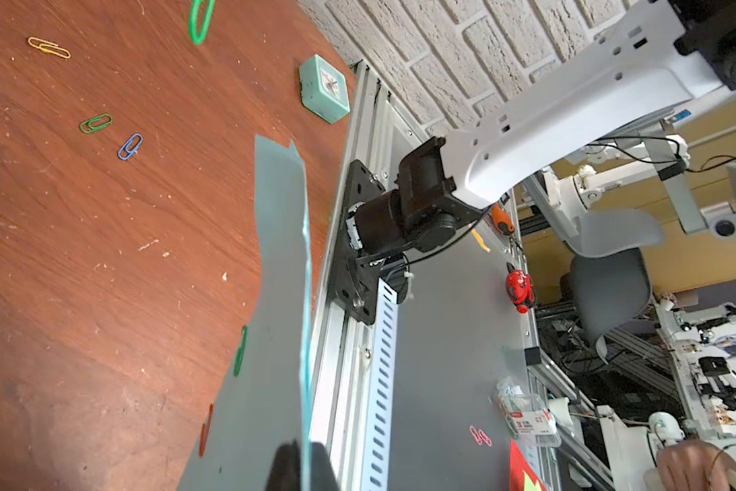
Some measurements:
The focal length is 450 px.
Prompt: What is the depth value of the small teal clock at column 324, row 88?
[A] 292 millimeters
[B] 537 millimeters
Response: B

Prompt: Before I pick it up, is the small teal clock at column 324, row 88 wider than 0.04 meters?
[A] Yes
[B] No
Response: A

